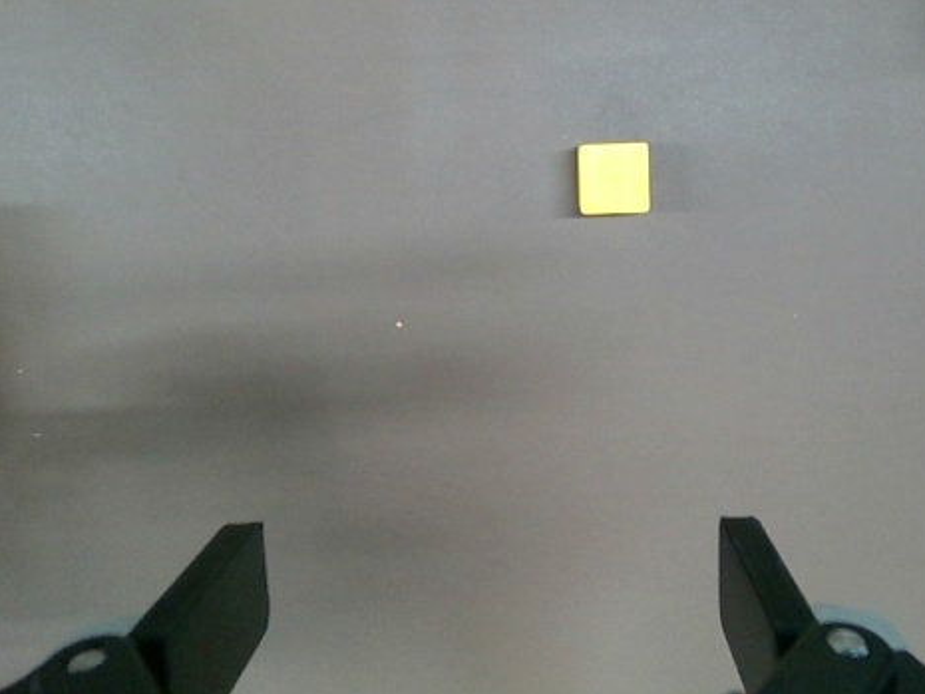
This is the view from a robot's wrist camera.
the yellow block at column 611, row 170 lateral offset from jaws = right 2.5 inches
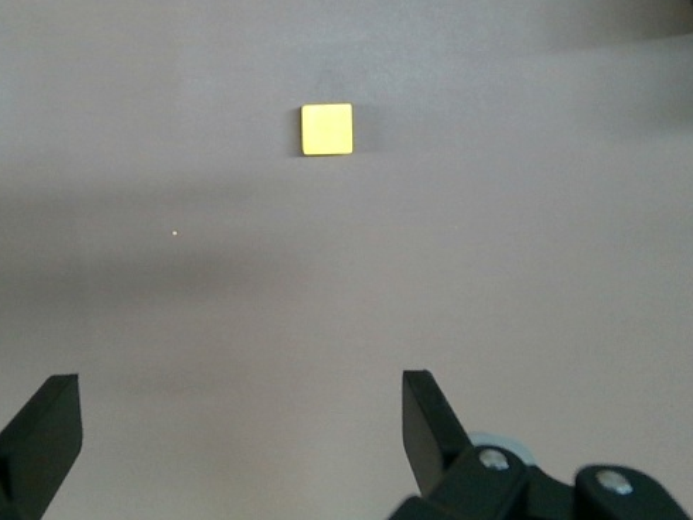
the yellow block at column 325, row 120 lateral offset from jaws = right 2.5 inches
